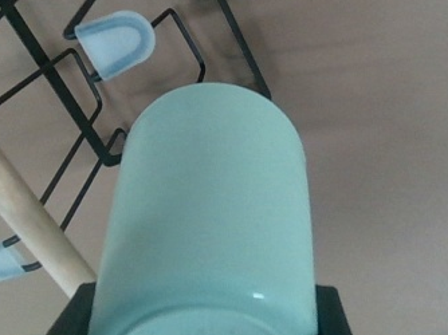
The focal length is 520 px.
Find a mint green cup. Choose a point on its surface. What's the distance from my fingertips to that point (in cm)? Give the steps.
Where the fingertips would meet: pixel (211, 310), depth ≈ 16.4 cm
Mint green cup: pixel (203, 332), depth ≈ 12.1 cm
Forward = object depth − fingertip depth = 12.1 − 16.4 = -4.3 cm
Right of the fingertips ≈ 0.1 cm
Down from the fingertips ≈ -1.0 cm
Total distance = √(forward² + right² + down²) = √((-4.3)² + 0.1² + (-1.0)²) = 4.4 cm
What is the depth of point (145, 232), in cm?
13.7
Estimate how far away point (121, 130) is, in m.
0.367
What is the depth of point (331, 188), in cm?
38.2
